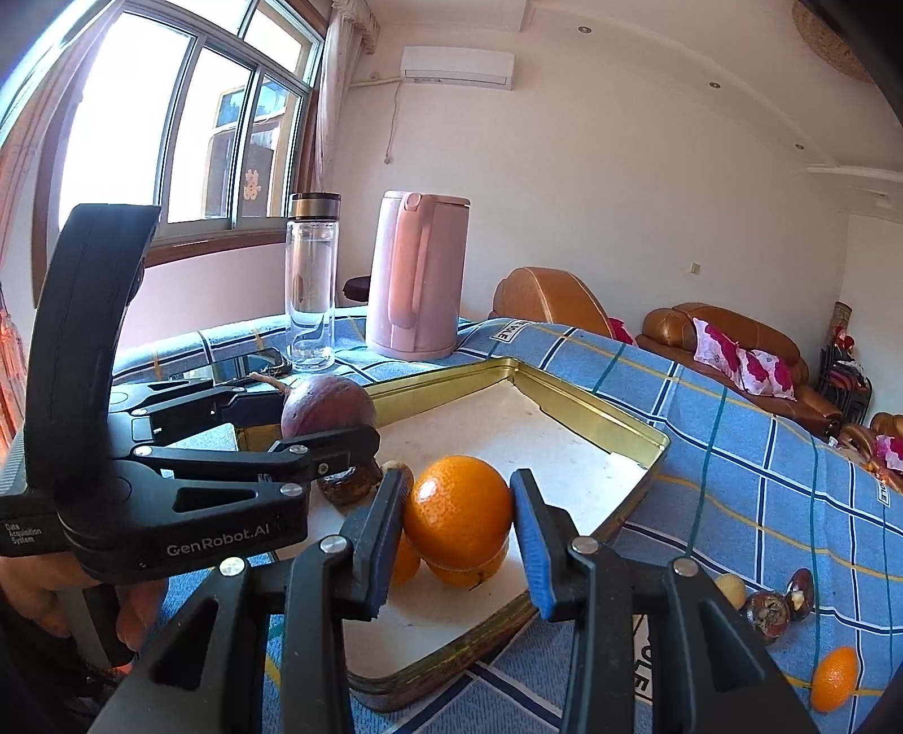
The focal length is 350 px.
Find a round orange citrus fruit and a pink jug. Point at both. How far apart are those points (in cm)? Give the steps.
Round orange citrus fruit: pixel (406, 567), depth ≈ 14.8 cm
Pink jug: pixel (421, 233), depth ≈ 36.0 cm
Difference in the image plane ≈ 25.8 cm
Depth difference = 36.0 - 14.8 = 21.2 cm
Distance = √(difference in the image plane² + depth difference²) = √(25.8² + 21.2²) = 33.4 cm
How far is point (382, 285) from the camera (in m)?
0.439
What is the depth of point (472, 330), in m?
0.554
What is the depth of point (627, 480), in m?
0.263
